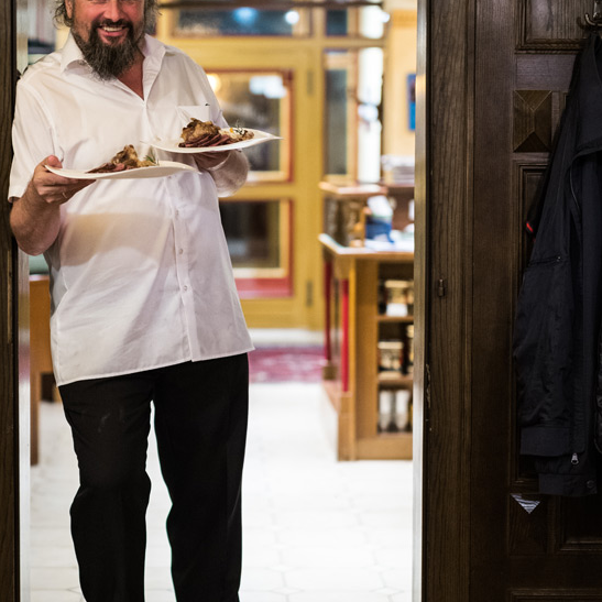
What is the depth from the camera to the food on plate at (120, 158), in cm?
243.0
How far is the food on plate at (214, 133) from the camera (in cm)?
253.9
